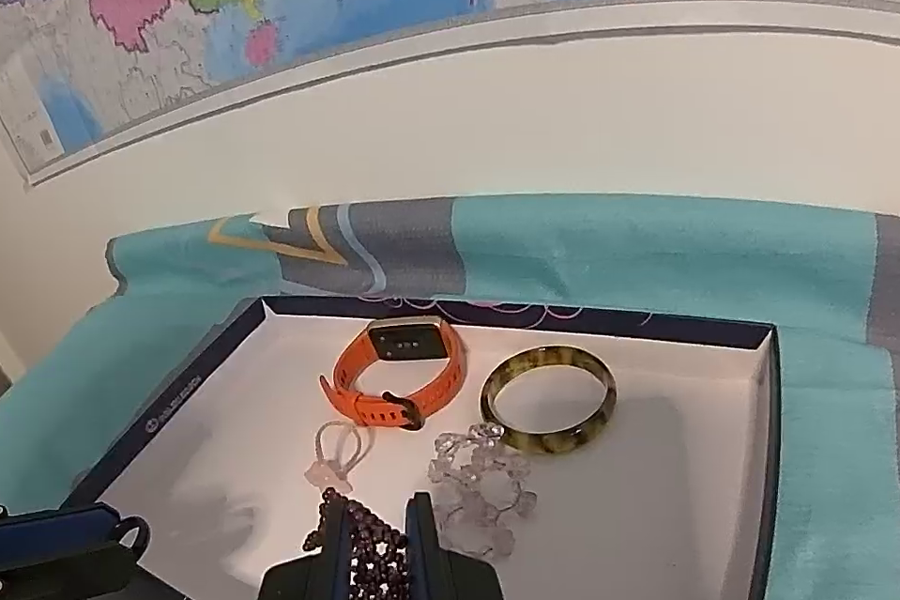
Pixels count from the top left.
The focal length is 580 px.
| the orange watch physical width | 0.07 m |
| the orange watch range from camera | 0.30 m |
